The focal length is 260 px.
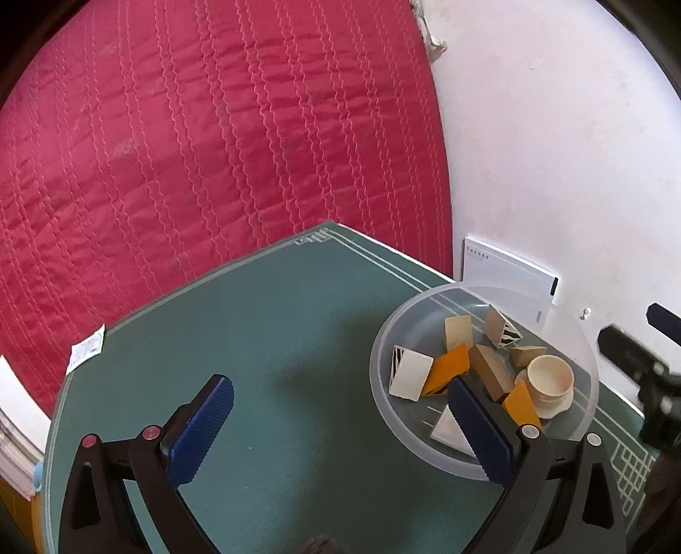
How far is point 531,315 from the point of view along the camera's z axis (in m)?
0.254

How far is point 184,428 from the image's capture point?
67 mm

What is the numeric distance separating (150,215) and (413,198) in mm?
748

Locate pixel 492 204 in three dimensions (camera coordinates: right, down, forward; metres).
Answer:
(0.503, -0.324, 0.744)

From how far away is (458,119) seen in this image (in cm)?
67.1

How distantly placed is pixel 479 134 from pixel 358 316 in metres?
0.760

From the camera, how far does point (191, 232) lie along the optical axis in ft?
1.721

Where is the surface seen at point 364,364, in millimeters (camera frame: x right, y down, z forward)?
(21, 66, 269)

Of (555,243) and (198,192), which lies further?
(555,243)

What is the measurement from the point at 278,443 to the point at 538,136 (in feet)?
2.871

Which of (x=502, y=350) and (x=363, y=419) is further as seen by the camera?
(x=502, y=350)

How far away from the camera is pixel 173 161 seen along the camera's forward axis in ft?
1.417

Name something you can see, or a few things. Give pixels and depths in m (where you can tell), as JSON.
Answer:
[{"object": "cream round cup", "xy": [549, 377], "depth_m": 0.175}, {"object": "small white tag", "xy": [88, 350]}, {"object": "green mat", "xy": [276, 363], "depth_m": 0.291}, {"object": "clear plastic bowl", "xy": [461, 465]}, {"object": "red quilted cover", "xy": [192, 149], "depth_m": 0.441}]

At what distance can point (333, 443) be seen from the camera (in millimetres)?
202

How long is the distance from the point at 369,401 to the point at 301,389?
7.1 cm

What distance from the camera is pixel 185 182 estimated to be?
1.542 ft

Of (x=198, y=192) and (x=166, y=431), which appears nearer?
(x=166, y=431)

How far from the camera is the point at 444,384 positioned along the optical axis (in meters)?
0.205
